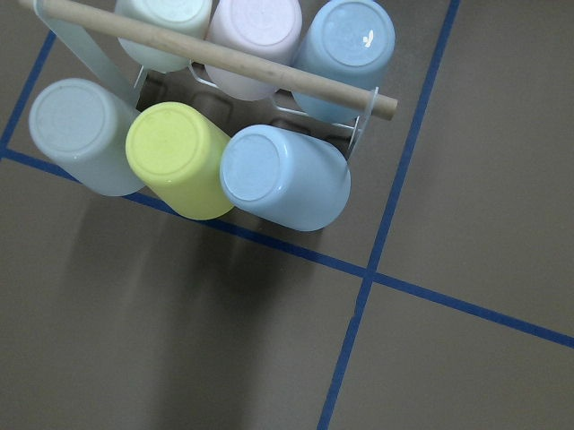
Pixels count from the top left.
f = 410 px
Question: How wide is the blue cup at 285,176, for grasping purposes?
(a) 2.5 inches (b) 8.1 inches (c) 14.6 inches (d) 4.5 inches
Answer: a

